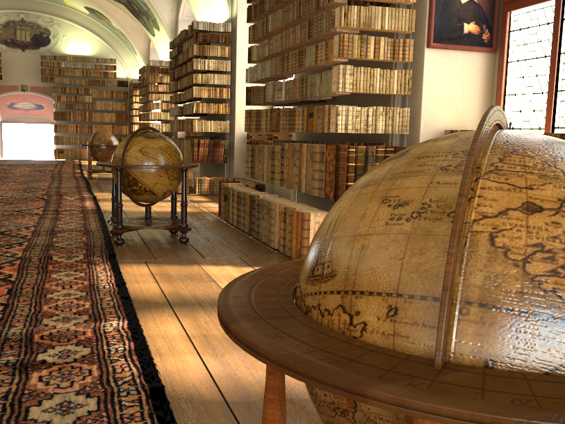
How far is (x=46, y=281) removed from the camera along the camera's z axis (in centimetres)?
542

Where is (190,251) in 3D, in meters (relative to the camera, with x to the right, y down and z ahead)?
(-1.08, 0.47, 7.15)

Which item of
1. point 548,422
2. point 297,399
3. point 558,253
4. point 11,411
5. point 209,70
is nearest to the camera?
point 548,422

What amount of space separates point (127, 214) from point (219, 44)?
6349 millimetres

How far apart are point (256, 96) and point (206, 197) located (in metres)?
4.67

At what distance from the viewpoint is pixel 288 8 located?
25.6ft

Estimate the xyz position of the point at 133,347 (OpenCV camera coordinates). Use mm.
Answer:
(-935, 850, 3836)

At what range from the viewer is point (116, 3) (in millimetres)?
24088

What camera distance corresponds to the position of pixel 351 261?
4.08ft

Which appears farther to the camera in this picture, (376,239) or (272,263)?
(272,263)

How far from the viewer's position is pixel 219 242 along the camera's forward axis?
779 centimetres

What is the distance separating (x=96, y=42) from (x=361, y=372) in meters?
31.1

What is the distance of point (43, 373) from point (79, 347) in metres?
0.45

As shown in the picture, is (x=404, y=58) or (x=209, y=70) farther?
(x=209, y=70)

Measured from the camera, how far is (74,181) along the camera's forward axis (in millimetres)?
16261

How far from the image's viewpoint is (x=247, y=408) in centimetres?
308

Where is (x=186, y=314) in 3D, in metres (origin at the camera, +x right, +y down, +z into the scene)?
(-0.73, 0.78, 4.66)

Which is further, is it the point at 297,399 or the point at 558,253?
the point at 297,399

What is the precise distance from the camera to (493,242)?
1100 millimetres

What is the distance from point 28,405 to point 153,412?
62 cm

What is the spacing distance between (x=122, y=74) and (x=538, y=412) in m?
31.2

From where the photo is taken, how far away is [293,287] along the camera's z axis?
156 centimetres

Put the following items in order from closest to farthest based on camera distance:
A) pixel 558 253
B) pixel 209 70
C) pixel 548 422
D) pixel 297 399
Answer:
pixel 548 422 < pixel 558 253 < pixel 297 399 < pixel 209 70
